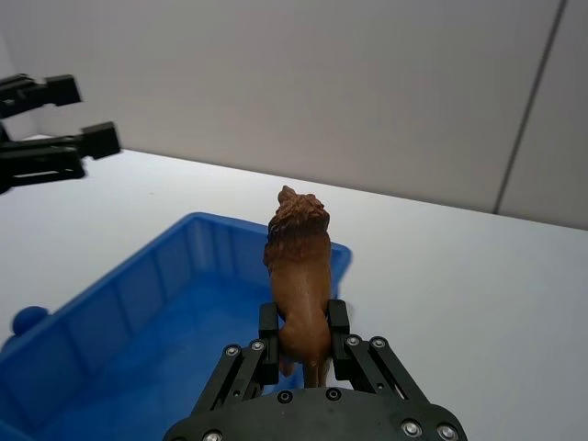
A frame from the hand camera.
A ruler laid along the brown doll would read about 3 inches.
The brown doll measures 1 inch across.
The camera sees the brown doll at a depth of 6 inches.
